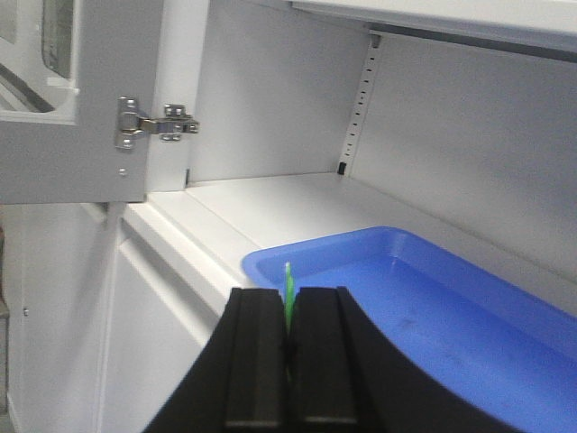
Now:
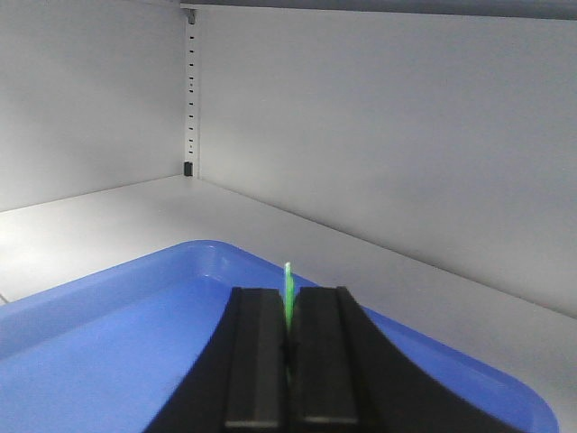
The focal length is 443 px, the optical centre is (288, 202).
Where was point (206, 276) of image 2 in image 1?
[395, 257]
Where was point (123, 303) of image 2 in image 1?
[344, 263]
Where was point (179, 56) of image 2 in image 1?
[358, 73]
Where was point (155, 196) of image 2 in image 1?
[323, 186]
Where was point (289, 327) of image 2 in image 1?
on the gripper
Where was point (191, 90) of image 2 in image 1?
[361, 102]
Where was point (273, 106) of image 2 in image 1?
[440, 127]
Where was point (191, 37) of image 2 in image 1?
[371, 58]
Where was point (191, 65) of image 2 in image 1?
[366, 81]
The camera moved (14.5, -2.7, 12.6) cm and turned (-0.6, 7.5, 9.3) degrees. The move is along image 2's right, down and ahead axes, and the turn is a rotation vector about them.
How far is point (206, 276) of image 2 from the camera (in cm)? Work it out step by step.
Match in image 1: (395, 257)
Lens distortion: small
Corrected for the turn = (395, 257) rotated by (0.6, -7.5, -9.3) degrees = (342, 238)
Disparity in x = 342 - 206 = 136 px
Pixels from centre = 342 - 288 = 54 px
Depth = (focal length * move right - pixels from centre * move ahead) / disparity = (443 * 14.5 - 54 * 12.6) / 136 = (6423.5 - 680.4) / 136 = 5743.1 / 136 = 42.2 cm
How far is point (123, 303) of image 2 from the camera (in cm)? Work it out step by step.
Match in image 1: (344, 263)
Lens distortion: small
Corrected for the turn = (344, 263) rotated by (0.6, -7.5, -9.3) degrees = (295, 253)
Disparity in x = 295 - 123 = 172 px
Pixels from centre = 295 - 288 = 7 px
Depth = (focal length * move right - pixels from centre * move ahead) / disparity = (443 * 14.5 - 7 * 12.6) / 172 = (6423.5 - 88.2) / 172 = 6335.3 / 172 = 36.8 cm
